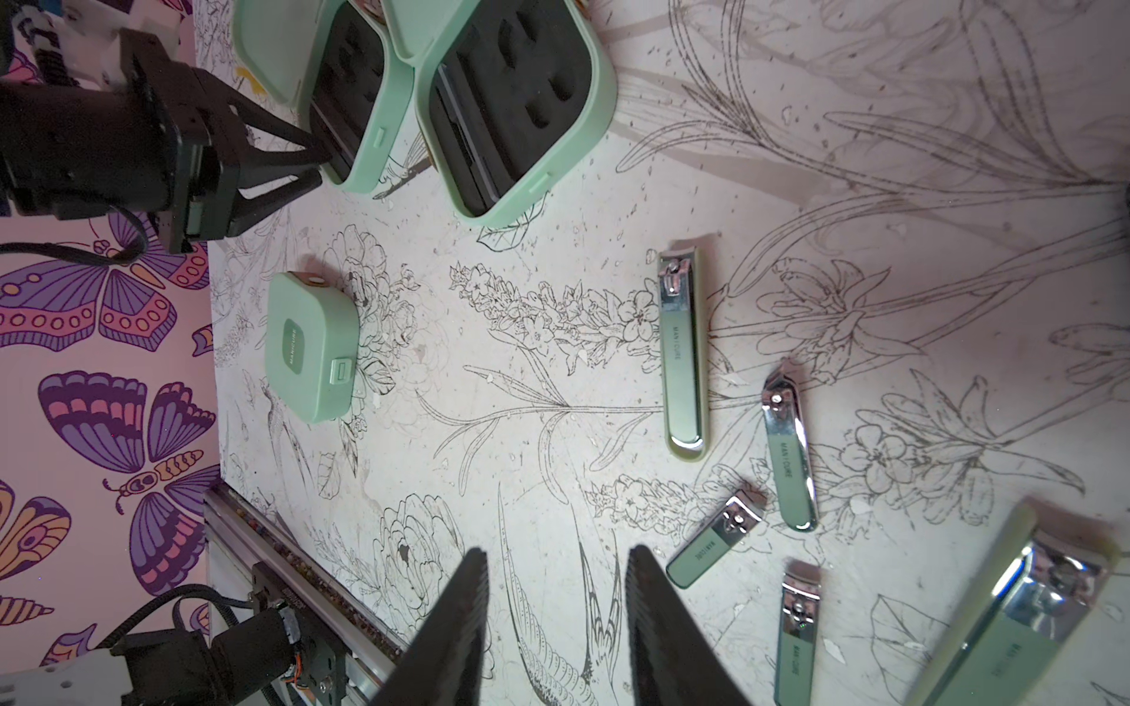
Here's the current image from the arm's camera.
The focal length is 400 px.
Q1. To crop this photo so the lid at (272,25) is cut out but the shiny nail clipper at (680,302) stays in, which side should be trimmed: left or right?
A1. left

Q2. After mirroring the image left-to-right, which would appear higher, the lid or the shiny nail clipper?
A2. the lid

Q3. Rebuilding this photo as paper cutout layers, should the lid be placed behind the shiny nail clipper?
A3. yes

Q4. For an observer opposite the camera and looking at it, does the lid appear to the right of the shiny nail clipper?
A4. yes

